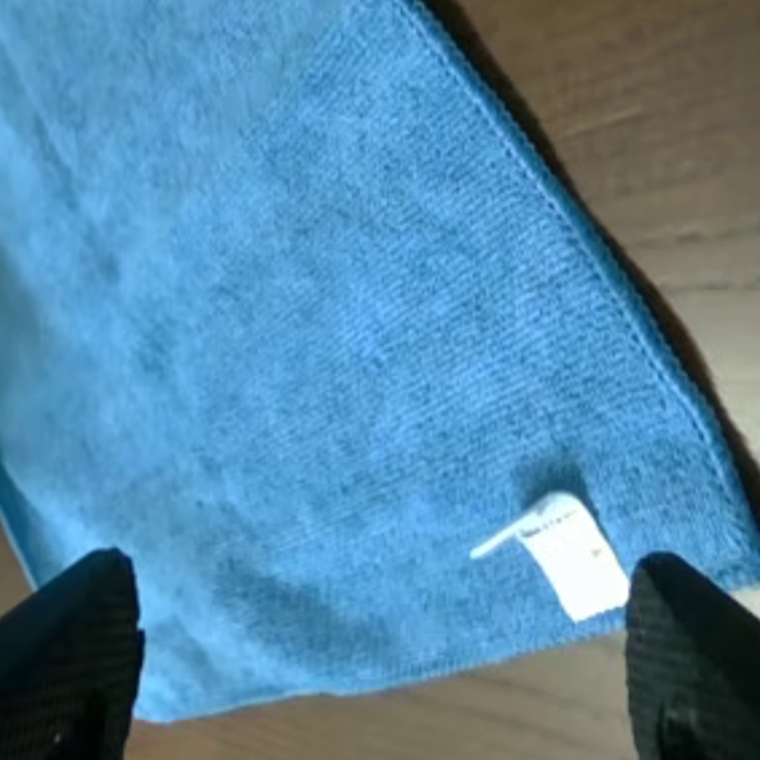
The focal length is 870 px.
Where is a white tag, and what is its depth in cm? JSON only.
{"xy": [559, 533], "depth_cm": 18.7}
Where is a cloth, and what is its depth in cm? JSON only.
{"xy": [280, 315], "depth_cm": 23.1}
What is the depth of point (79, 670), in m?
0.079
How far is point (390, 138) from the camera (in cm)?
19.3
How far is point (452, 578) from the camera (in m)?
0.212
